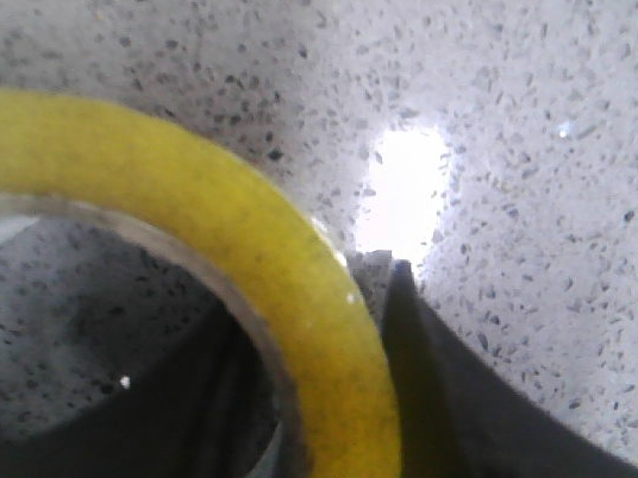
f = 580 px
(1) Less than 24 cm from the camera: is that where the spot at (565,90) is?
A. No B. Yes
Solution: B. Yes
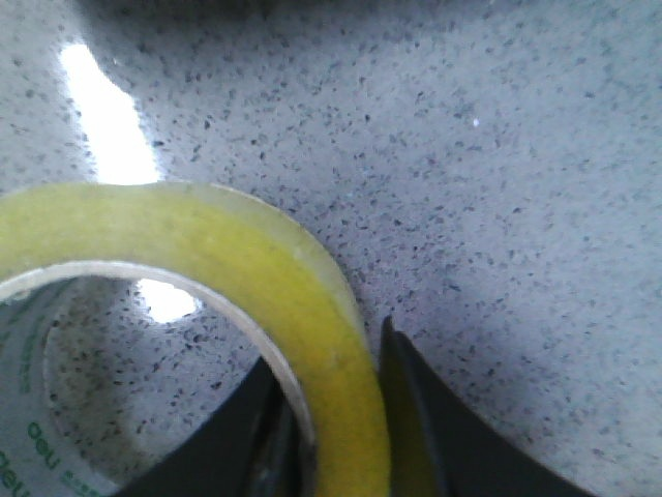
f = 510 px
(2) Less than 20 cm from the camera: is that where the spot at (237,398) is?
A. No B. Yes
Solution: B. Yes
